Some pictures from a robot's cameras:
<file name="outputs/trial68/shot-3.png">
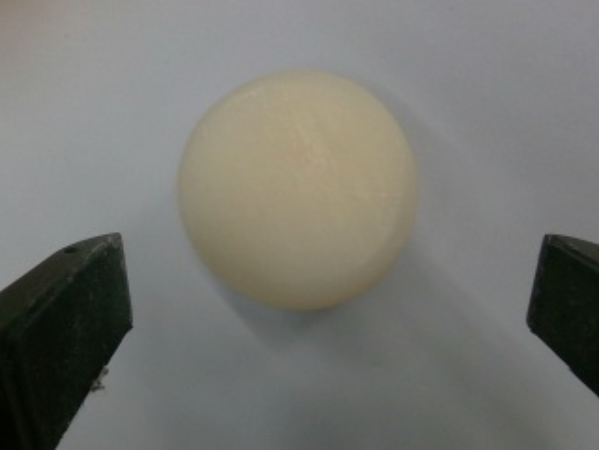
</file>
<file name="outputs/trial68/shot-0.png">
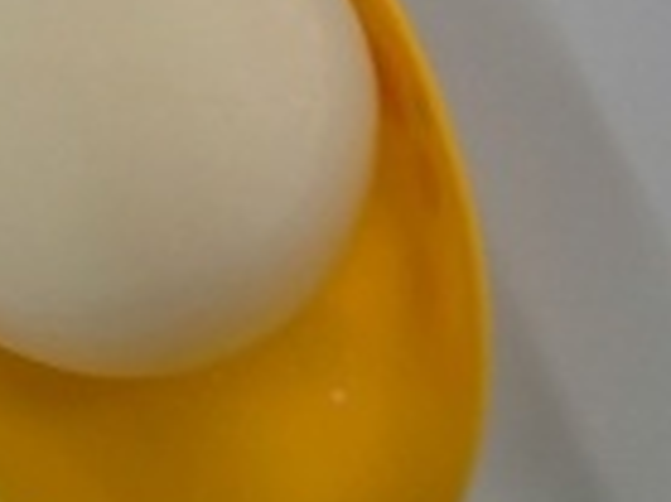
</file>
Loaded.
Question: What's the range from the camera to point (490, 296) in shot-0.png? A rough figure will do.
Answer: Maybe 177 millimetres.

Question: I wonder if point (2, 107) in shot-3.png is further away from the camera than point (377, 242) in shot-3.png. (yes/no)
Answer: yes

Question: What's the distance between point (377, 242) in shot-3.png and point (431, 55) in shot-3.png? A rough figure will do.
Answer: I get 84 millimetres.

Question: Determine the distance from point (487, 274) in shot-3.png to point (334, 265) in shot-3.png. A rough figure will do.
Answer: About 61 millimetres.

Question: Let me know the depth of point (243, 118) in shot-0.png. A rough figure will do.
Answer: Its depth is about 132 millimetres.

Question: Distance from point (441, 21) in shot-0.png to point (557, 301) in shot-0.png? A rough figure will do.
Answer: About 54 millimetres apart.

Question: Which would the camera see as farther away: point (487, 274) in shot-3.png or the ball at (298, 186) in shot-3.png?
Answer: Point (487, 274) in shot-3.png, by depth.

